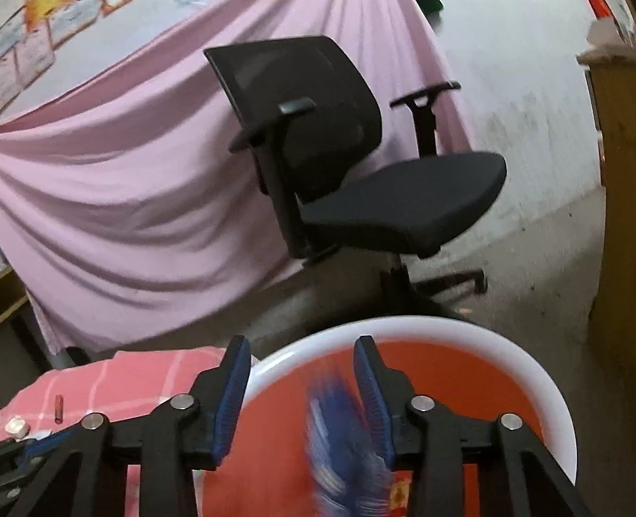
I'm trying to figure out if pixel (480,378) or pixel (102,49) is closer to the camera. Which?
Pixel (480,378).
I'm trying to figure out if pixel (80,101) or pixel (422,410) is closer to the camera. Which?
Pixel (422,410).
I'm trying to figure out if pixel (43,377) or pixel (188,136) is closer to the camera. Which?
Pixel (43,377).
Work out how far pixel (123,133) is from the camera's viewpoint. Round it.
0.80 m.
